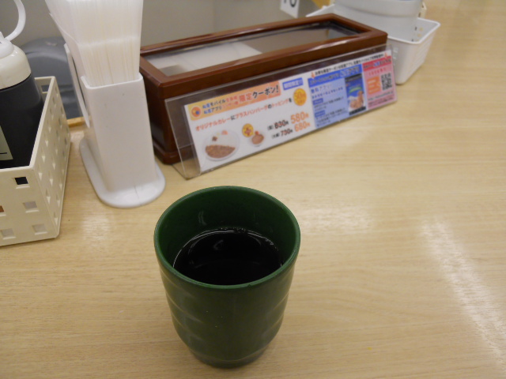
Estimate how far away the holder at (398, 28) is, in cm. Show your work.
Opposite edges: (314, 11), (406, 81)
Physical size ~ 17.9 cm
Size in pixels = sqrt((406 - 314)**2 + (81 - 11)**2) = 116 px
Focal length ~ 410 px
Distance = focal length * physical size / size in pixels = 410 * 17.9 / 116 = 63.3 cm
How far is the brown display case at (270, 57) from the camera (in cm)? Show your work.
Opposite edges: (144, 85), (387, 39)
Physical size ~ 29.3 cm
Size in pixels = sqrt((387 - 144)**2 + (85 - 39)**2) = 247 px
Distance = focal length * physical size / size in pixels = 410 * 29.3 / 247 = 48.6 cm
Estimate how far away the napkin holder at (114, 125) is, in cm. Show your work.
Opposite edges: (66, 44), (101, 201)
Physical size ~ 14.7 cm
Size in pixels = sqrt((101 - 66)**2 + (201 - 44)**2) = 161 px
Distance = focal length * physical size / size in pixels = 410 * 14.7 / 161 = 37.4 cm
